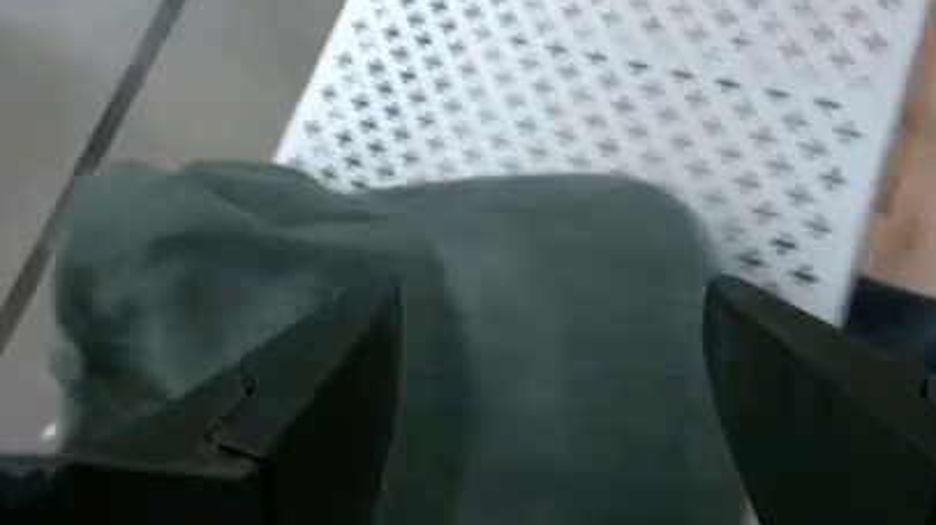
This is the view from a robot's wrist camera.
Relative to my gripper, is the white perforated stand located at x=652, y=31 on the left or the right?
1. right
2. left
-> 1
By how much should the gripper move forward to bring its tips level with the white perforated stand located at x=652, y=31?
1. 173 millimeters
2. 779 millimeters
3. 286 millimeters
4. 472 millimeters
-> 1
